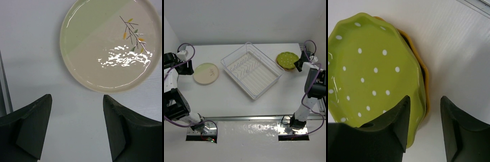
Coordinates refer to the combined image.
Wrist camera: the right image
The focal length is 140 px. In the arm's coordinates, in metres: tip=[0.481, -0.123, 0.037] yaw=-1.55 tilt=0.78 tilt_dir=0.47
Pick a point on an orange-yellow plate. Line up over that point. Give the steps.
Orange-yellow plate: at (425, 84)
Going straight down, the gripper lands at: (438, 89)
Error right in the picture ≈ -0.012 m
Error up in the picture ≈ 0.009 m
Picture right, in the arm's axes = (cos(yaw), sin(yaw)) = (cos(-1.55), sin(-1.55)) = (0.021, -1.000)
Picture up, in the arm's axes = (-sin(yaw), cos(yaw)) = (1.000, 0.021)
Move = error right × picture right + error up × picture up = -0.012 × (0.021, -1.000) + 0.009 × (1.000, 0.021) = (0.009, 0.012) m
Target = tip + move = (0.481, -0.123) + (0.009, 0.012) = (0.490, -0.111) m
Distance to move = √(0.009² + 0.012²) = 0.015 m
Already lined up (within 0.02 m)? 0.015 < 0.02, so yes
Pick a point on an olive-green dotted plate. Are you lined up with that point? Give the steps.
Olive-green dotted plate: at (371, 72)
Going straight down, the gripper lands at: (438, 89)
Error right in the picture ≈ -0.087 m
Error up in the picture ≈ 0.023 m
Picture right, in the arm's axes = (cos(yaw), sin(yaw)) = (cos(-1.55), sin(-1.55)) = (0.021, -1.000)
Picture up, in the arm's axes = (-sin(yaw), cos(yaw)) = (1.000, 0.021)
Move = error right × picture right + error up × picture up = -0.087 × (0.021, -1.000) + 0.023 × (1.000, 0.021) = (0.021, 0.087) m
Target = tip + move = (0.481, -0.123) + (0.021, 0.087) = (0.502, -0.036) m
Distance to move = √(0.021² + 0.087²) = 0.089 m
Lined up (within 0.02 m)? 0.089 ≥ 0.02, so no
